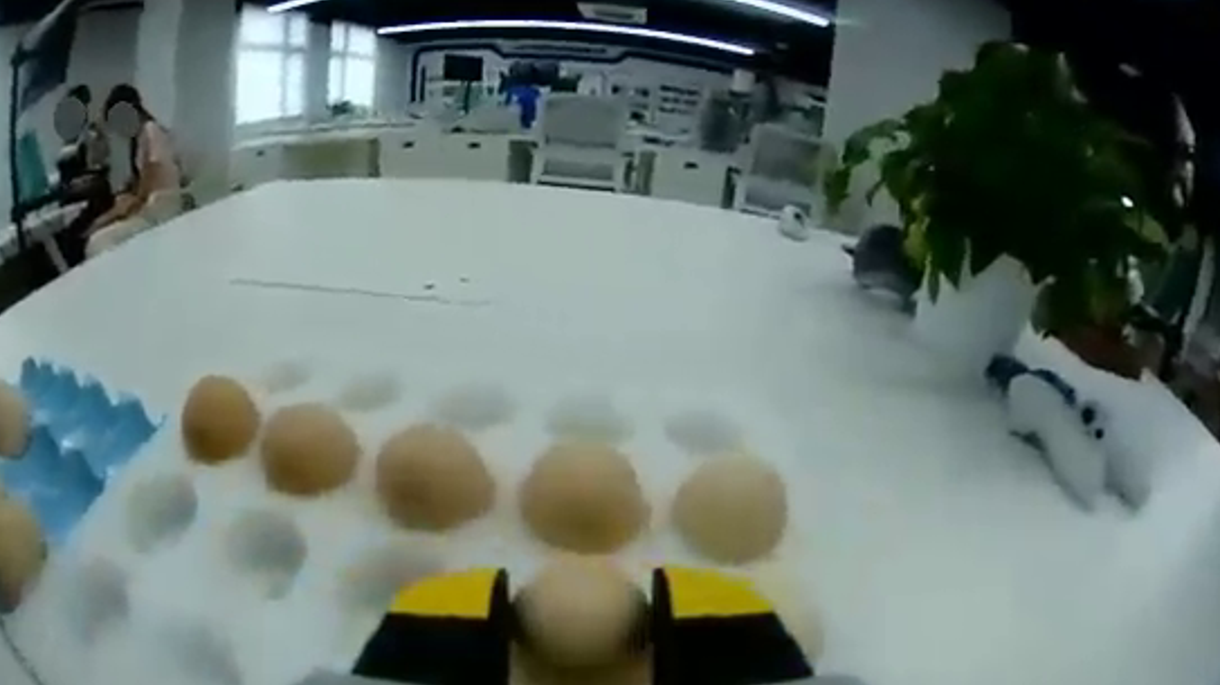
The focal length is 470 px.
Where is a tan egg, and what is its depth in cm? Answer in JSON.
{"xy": [583, 501], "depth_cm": 14.5}
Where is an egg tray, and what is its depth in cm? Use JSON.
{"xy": [219, 582], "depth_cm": 10.5}
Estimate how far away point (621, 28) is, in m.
5.128
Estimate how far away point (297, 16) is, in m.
3.972
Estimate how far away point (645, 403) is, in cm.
27.1
